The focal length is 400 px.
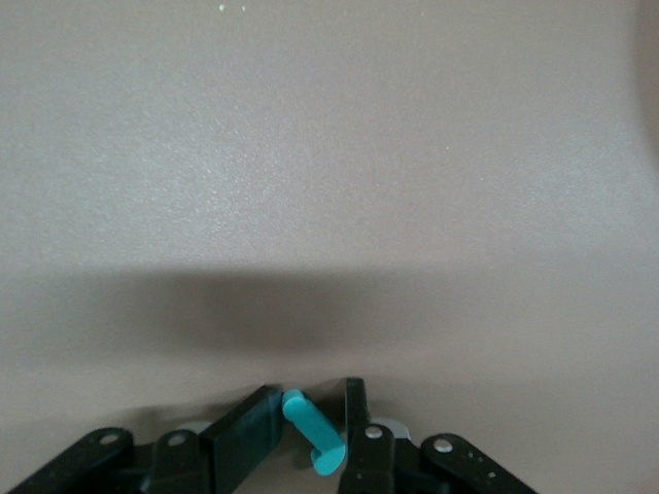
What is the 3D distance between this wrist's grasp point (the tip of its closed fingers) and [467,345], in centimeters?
7.2

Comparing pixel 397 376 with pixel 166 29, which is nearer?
pixel 166 29

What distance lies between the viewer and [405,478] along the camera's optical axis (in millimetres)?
106

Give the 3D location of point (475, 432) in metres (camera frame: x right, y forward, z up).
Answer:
(0.061, 0.171, -0.078)

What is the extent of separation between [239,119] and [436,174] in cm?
8.1

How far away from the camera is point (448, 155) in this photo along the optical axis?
16.5cm

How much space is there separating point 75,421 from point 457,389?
14.5 centimetres

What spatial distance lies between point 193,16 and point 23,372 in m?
0.136

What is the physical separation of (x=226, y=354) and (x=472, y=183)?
0.121m

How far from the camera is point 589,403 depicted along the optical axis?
0.606 feet

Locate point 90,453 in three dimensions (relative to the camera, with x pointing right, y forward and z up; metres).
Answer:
(-0.064, 0.104, -0.053)

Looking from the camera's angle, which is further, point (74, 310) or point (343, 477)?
point (74, 310)

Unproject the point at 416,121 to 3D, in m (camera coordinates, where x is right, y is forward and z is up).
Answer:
(0.034, 0.162, 0.053)

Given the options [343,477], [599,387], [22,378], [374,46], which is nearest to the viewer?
[343,477]

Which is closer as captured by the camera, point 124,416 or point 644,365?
point 124,416

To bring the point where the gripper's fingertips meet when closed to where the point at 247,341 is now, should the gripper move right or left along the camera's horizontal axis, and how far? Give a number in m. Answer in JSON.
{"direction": "left", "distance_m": 0.021}

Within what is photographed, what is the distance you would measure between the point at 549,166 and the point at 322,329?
0.124m

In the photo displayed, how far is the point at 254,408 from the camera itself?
13.6cm

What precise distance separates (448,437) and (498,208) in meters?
0.101

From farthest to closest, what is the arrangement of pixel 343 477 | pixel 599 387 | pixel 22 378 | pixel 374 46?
pixel 599 387 > pixel 374 46 > pixel 22 378 > pixel 343 477

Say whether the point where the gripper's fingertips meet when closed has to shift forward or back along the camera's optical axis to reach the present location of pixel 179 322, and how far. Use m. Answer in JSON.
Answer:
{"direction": "back", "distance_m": 0.022}

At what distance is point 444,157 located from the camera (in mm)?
165

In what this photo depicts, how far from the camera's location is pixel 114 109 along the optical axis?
0.137 meters

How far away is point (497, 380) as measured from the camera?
173 mm

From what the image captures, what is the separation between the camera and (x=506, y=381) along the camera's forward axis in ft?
0.571

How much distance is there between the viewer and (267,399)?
14.3 cm

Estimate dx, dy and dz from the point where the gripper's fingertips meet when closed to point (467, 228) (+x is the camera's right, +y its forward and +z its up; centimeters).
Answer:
(6.7, 0.4, 7.2)
